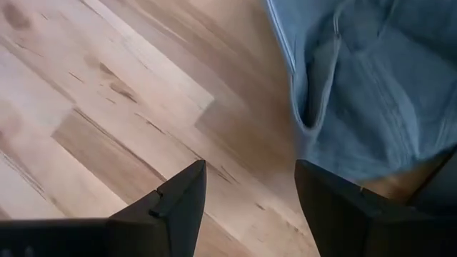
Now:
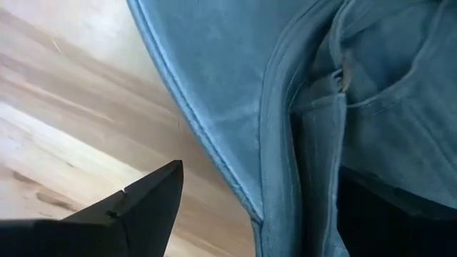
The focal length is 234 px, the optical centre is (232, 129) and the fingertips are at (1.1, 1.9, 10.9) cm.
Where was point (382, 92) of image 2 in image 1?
[352, 55]
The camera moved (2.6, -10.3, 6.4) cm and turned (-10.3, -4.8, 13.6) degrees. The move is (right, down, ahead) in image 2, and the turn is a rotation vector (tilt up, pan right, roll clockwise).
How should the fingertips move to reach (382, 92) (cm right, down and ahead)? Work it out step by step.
Match in image 1: (352, 55)
Lens distortion: small
Corrected for the turn = (352, 55) rotated by (10.3, 4.8, -13.6) degrees = (361, -33)
Disparity in y = -33 - 92 = -125 px
Pixels from centre = -33 - 129 = -162 px
Depth = (focal length * move down - pixels from centre * move ahead) / disparity = (234 * (-10.3) - (-162) * 6.4) / (-125) = (-2410.2 - (-1036.8)) / (-125) = -1373.4 / (-125) = 11.0 cm
Right of the camera = (x - centre x) * depth / focal length = (382 - 232) * 11.0 / 234 = 7.1 cm
Down from the camera = (y - centre y) * depth / focal length = (92 - 129) * 11.0 / 234 = -1.7 cm
Offset = (right, down, depth) - fingertips = (7.1, -1.7, 11.0) - (1.1, 1.9, 10.9) = (6.0, -3.6, 0.1) cm
Would closing now pinch that exact spot? no
